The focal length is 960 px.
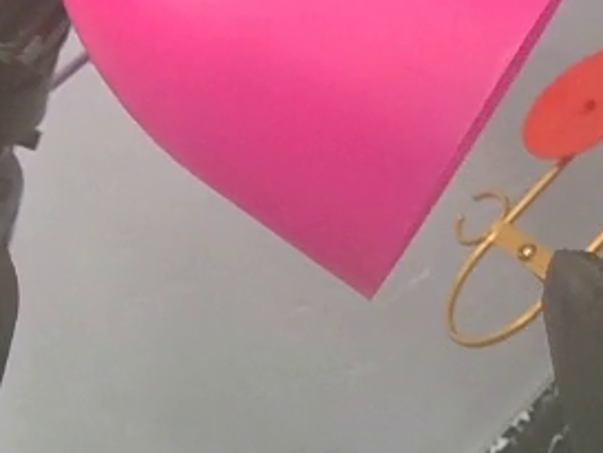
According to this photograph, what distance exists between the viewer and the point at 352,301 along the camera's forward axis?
917 mm

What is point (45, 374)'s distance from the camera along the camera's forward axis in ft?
2.882

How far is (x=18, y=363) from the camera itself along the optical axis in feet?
2.853

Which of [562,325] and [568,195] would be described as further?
[568,195]

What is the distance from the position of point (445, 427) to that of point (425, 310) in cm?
12.4

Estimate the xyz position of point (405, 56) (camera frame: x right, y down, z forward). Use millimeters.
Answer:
(17, -28, 154)

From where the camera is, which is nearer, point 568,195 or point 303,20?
point 303,20

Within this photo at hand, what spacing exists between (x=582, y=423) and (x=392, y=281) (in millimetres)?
787

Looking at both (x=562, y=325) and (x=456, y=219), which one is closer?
(x=562, y=325)

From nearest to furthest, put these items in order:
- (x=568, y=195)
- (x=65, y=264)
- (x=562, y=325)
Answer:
(x=562, y=325) → (x=65, y=264) → (x=568, y=195)

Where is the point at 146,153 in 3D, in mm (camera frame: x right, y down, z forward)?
(-135, -64, 834)

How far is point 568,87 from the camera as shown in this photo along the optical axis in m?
0.509

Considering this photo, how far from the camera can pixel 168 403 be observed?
0.911 metres

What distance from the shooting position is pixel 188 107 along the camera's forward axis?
0.550 ft

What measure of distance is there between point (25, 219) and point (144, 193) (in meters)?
0.105

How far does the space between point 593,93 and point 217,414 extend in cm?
55.0

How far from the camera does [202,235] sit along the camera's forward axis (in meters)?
0.866

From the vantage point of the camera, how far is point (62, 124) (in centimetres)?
81.2

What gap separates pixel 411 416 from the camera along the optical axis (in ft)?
3.172

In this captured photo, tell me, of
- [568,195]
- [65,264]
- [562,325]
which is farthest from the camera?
[568,195]

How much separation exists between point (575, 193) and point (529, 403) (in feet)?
0.668

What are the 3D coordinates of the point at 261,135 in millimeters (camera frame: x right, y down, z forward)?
(-7, -16, 164)

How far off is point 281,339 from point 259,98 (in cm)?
76.4
